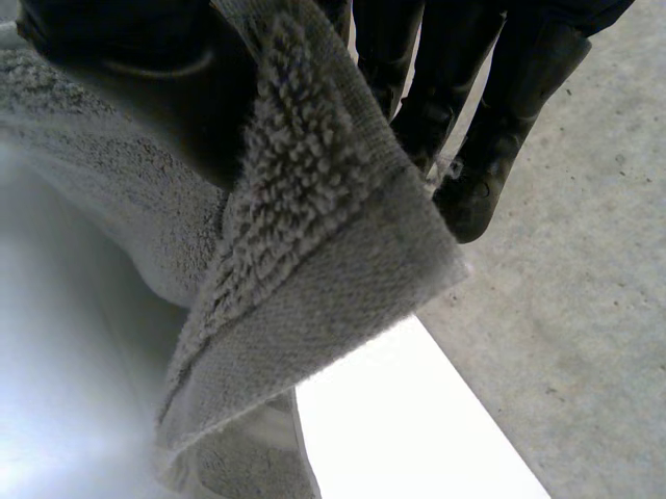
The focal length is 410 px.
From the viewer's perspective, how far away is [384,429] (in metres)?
0.51

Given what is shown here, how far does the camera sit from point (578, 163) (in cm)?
61.6

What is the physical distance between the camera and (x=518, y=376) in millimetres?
660

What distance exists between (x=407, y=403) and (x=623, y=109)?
52.2 centimetres

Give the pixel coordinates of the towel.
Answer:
[343,261]

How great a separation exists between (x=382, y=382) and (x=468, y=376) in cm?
21.8

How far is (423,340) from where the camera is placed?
71.2cm

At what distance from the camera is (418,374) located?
0.63 meters

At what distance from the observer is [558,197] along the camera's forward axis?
2.070 feet

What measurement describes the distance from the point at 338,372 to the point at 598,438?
0.41 meters

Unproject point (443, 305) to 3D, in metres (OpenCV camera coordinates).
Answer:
(0.204, 0.105, 0.730)

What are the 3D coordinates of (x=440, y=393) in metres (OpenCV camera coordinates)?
(0.173, 0.229, 0.635)

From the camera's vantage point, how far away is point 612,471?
0.59 metres

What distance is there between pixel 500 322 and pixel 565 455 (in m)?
0.22

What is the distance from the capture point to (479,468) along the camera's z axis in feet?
1.86
